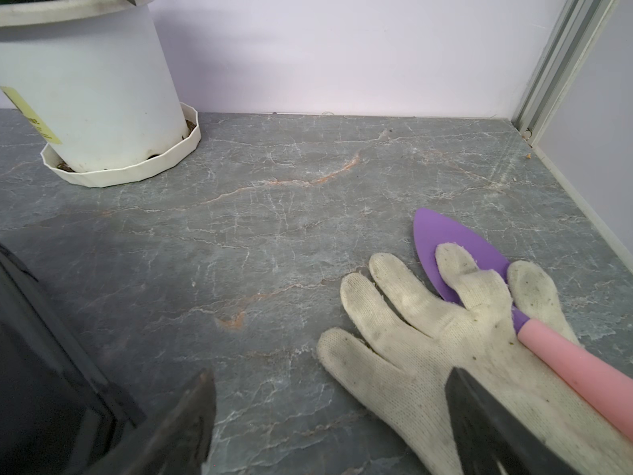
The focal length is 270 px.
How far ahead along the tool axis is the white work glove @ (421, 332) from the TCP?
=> Around 67 millimetres forward.
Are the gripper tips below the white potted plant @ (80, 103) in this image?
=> Yes.
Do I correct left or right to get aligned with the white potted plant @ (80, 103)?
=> That's left.
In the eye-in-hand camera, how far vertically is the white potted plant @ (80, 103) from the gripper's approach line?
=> Around 78 millimetres up, I think.
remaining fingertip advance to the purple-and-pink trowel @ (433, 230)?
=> That'd be 144 millimetres.
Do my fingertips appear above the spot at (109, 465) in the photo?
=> Yes.
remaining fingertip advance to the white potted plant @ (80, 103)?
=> Looks like 185 millimetres.
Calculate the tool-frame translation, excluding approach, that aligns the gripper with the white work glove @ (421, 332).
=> Shift 58 millimetres right and 43 millimetres down.
